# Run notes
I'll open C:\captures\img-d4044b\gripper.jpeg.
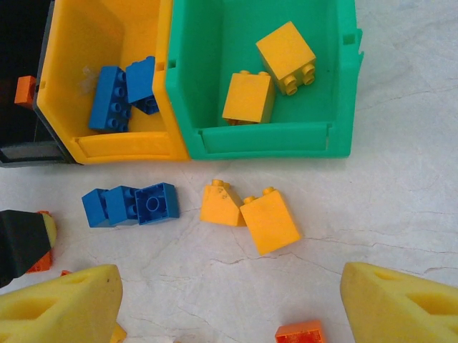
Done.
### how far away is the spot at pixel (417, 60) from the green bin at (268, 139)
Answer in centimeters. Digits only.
13.4

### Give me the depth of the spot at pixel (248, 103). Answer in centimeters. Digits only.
21.6

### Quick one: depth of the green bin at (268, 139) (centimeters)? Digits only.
20.1

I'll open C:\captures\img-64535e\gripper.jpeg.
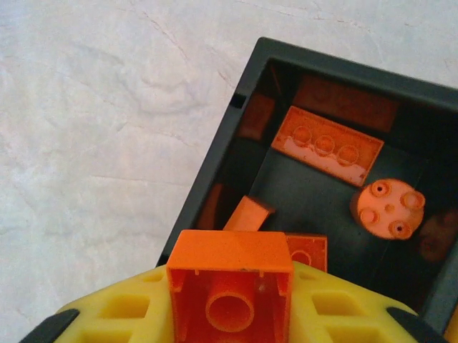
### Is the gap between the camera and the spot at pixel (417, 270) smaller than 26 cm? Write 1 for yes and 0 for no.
1

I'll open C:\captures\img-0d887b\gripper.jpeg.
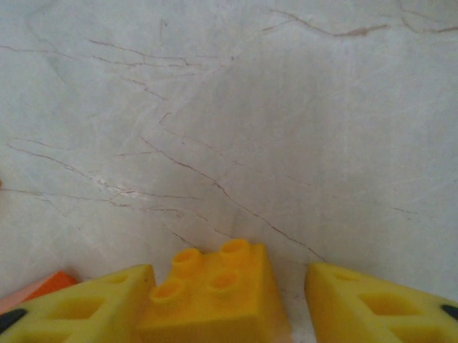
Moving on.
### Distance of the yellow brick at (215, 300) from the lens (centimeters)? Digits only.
7.0

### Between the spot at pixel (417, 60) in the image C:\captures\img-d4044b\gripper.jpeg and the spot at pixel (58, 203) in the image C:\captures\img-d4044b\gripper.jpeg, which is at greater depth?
spot at pixel (58, 203) in the image C:\captures\img-d4044b\gripper.jpeg

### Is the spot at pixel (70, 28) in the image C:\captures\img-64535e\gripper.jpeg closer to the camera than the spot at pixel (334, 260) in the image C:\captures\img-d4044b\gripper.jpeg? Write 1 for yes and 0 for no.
0

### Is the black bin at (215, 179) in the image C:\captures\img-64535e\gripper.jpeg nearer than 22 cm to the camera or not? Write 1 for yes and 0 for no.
1

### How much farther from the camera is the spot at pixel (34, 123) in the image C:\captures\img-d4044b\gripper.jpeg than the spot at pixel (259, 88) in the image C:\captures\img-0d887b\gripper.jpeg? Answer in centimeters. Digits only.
26.2

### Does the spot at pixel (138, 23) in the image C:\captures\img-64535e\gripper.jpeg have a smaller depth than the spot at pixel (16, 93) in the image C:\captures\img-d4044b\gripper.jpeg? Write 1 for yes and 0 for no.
1

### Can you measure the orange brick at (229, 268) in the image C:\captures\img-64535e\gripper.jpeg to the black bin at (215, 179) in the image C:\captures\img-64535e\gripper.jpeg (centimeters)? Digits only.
7.8

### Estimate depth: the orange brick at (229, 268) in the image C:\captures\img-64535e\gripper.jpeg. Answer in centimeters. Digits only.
6.6

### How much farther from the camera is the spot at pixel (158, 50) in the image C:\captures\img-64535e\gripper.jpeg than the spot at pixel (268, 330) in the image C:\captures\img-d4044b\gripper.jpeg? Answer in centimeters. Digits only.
3.6

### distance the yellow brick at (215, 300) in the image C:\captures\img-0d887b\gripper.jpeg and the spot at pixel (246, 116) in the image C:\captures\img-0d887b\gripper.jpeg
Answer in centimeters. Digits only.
5.0

